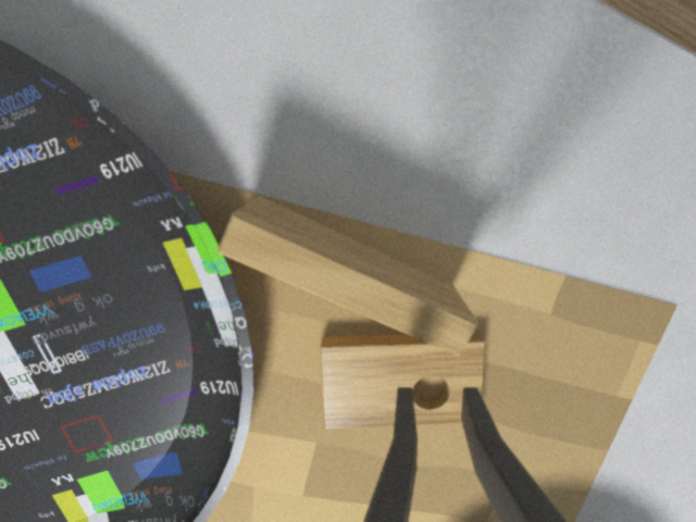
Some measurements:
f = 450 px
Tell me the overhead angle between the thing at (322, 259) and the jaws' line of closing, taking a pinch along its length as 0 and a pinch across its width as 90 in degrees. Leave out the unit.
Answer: 26
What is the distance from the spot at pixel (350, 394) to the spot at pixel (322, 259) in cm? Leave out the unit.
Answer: 8.2
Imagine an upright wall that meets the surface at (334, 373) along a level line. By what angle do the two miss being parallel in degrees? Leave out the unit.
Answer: 90
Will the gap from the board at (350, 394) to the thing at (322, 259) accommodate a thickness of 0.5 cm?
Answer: Yes
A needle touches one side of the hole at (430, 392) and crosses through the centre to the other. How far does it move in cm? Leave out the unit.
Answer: 1.8
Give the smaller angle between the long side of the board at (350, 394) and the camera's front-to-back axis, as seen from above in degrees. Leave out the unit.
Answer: 86
